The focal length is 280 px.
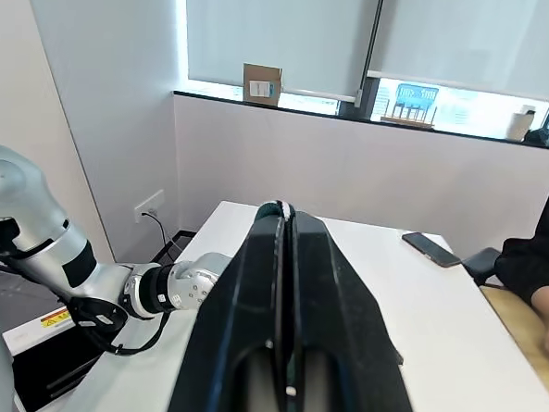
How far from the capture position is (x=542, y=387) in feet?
1.46

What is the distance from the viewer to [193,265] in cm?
35.8

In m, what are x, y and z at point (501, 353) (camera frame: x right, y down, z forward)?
(0.424, 0.275, 0.505)

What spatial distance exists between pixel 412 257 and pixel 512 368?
1.129 ft

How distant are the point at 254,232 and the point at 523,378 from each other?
25.40 inches

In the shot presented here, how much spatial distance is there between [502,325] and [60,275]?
0.79 m

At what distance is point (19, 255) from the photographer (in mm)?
281

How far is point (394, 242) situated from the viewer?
0.86 m

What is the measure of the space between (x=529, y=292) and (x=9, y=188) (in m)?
0.99

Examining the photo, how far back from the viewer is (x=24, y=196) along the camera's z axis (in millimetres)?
270

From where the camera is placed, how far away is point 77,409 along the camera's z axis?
14.11 inches

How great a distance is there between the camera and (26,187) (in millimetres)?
273

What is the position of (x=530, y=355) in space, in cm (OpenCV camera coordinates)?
(48.3, 28.4, 50.6)

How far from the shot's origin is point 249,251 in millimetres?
70

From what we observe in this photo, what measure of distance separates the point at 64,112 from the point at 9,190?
89.3cm

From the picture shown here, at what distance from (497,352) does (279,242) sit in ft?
2.15

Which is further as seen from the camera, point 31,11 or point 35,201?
point 31,11

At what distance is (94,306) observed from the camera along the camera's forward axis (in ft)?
1.07

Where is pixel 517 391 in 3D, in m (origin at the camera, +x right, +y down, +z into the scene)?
(0.399, 0.303, 0.435)
